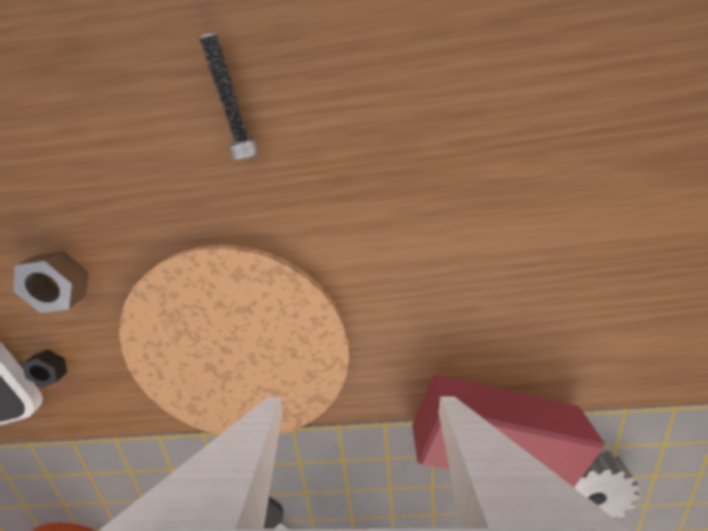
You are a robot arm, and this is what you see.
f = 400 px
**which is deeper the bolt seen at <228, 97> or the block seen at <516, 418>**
It's the block.

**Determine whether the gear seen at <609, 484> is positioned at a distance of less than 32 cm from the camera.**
Yes.

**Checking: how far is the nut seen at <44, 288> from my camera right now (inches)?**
5.9 in, roughly.

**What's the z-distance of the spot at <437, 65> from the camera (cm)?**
The depth is 12.0 cm.

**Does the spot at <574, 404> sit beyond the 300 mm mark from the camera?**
No.

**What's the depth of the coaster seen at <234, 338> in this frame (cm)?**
Somewhere near 15.5 cm.

